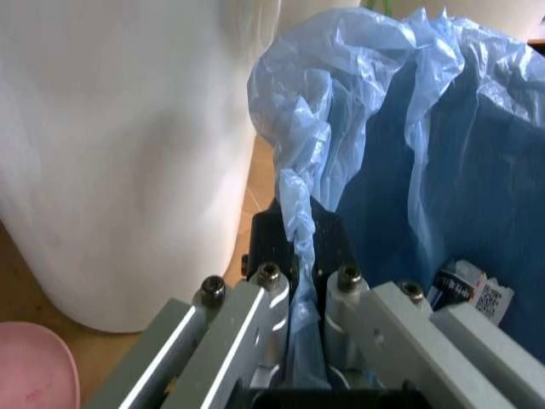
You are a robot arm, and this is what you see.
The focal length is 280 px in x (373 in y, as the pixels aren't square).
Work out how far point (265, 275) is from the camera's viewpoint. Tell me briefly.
97 mm, roughly.
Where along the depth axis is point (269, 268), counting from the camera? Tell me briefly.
It's 101 mm away.
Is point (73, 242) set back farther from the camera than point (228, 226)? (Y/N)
N
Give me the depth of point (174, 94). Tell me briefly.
I'd say 238 mm.
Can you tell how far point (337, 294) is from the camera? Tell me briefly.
Approximately 95 mm.
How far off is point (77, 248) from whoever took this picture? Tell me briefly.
It's roughly 306 mm from the lens.
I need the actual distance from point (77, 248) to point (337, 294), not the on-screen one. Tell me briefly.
I get 320 mm.
